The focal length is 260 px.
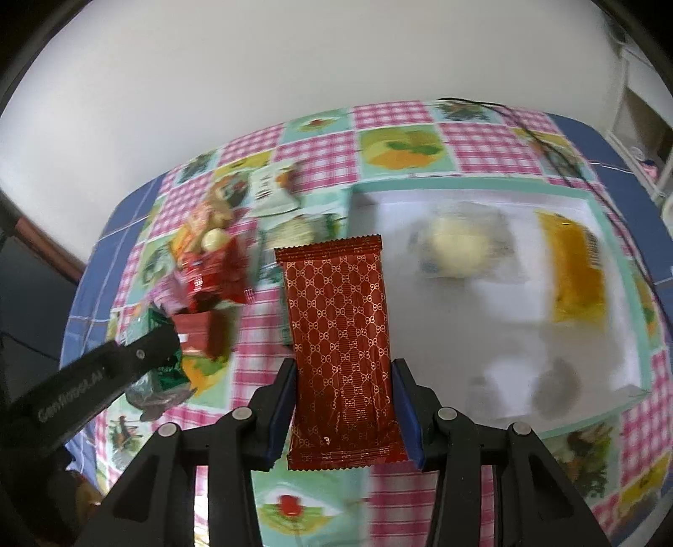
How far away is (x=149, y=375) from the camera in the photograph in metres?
0.12

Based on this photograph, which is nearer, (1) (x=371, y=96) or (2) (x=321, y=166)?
(2) (x=321, y=166)

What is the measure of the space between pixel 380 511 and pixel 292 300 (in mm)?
168

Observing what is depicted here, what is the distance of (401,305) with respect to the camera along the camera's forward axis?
0.21 metres

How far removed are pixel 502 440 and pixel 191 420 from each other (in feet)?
0.85

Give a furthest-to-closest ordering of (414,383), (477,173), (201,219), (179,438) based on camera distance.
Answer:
(201,219), (477,173), (414,383), (179,438)

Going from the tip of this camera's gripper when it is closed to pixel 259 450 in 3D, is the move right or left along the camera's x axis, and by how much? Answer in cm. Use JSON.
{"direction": "left", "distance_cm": 2.5}

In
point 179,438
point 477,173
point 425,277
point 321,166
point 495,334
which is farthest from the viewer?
point 321,166

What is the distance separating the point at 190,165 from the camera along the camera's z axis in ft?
1.38

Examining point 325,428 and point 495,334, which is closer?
point 325,428

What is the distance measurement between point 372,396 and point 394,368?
1.6 centimetres

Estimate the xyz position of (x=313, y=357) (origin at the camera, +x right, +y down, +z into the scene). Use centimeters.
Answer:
(-1.2, 2.7, 11.5)

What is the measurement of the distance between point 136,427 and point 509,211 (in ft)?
1.63

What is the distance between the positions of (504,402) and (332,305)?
153 millimetres

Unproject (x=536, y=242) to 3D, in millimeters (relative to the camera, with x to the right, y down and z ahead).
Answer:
(195, -54, 200)

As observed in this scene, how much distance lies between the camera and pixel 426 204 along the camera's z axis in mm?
245

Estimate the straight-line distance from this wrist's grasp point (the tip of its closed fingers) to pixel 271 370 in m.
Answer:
0.11

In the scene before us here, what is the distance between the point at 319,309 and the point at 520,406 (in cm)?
16.9

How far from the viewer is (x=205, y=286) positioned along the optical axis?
0.722 ft

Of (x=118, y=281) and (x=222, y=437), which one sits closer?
(x=222, y=437)

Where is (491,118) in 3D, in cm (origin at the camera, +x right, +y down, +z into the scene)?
(24.1, -28.6, 29.0)

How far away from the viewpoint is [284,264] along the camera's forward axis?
0.418 ft

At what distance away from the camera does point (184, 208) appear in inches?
13.92

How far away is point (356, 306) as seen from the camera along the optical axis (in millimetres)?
119

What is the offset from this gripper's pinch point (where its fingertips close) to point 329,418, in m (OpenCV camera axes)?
(-0.006, 0.018, -0.022)

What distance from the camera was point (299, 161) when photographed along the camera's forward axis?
322 mm

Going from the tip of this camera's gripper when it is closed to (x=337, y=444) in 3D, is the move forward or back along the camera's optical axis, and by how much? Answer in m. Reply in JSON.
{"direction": "back", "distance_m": 0.026}
